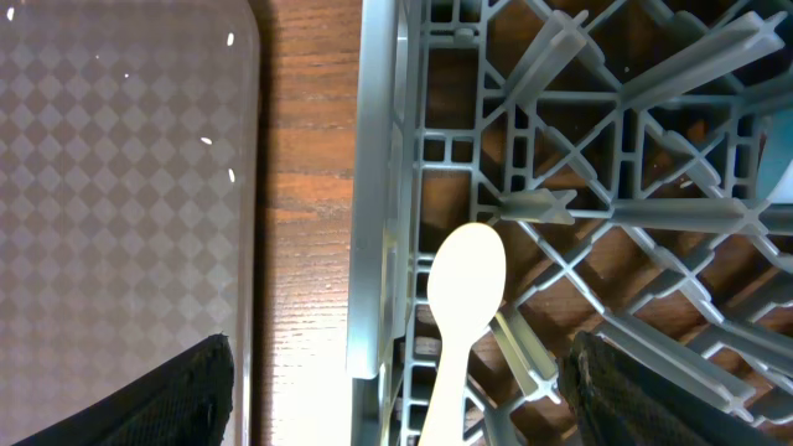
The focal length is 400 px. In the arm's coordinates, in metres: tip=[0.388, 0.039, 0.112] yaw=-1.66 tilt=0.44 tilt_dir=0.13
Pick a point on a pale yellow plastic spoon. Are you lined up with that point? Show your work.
Pale yellow plastic spoon: at (468, 265)
Going straight down, the gripper lands at: (409, 308)
Offset right in the picture ≈ 0.025 m
Offset up in the picture ≈ 0.016 m
Picture right, in the arm's axes = (cos(yaw), sin(yaw)) = (cos(-1.66), sin(-1.66)) = (-0.089, -0.996)
Picture up, in the arm's axes = (-sin(yaw), cos(yaw)) = (0.996, -0.089)
Move = offset right × picture right + offset up × picture up = 0.025 × (-0.089, -0.996) + 0.016 × (0.996, -0.089) = (0.014, -0.026) m
Target = tip + move = (0.388, 0.039) + (0.014, -0.026) = (0.402, 0.013) m
Length of the move = √(0.014² + (-0.026)²) = 0.030 m
Lined up (within 0.02 m)? 0.030 ≥ 0.02, so no
